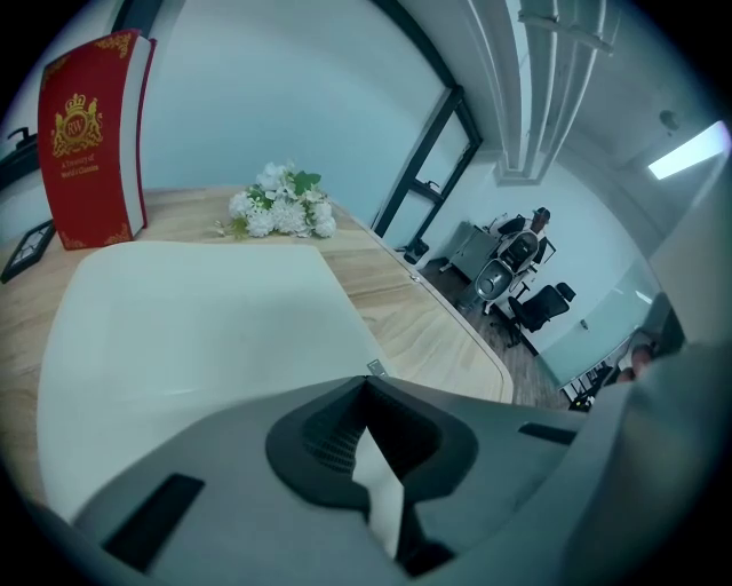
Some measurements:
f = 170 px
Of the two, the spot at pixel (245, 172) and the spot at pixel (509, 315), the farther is the spot at pixel (509, 315).
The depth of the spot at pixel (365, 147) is 88.0 cm.
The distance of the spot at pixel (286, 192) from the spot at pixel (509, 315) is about 313.5 cm.
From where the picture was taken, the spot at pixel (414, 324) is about 26.2 cm away.
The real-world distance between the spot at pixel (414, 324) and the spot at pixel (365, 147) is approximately 113.6 cm.
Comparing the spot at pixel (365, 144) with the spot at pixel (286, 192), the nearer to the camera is the spot at pixel (286, 192).
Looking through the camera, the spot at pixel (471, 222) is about 224.2 cm away.
